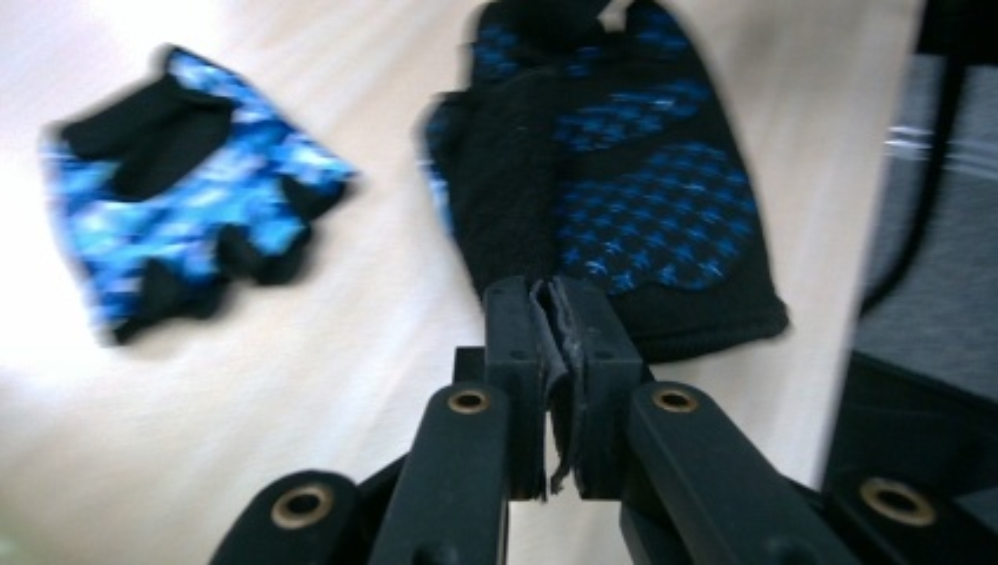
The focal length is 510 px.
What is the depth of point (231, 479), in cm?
13.2
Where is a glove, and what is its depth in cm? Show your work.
Position in the image: (191, 182)
Edge pixels: (84, 264), (287, 124)
Size in pixels = √((287 - 84)² + (264 - 124)²) = 247 px
Physical size ≈ 8.1 cm
Depth = focal length · physical size / size in pixels = 510 · 8.1 / 247 = 16.7 cm
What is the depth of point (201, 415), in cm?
14.2
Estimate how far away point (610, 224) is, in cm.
10.9
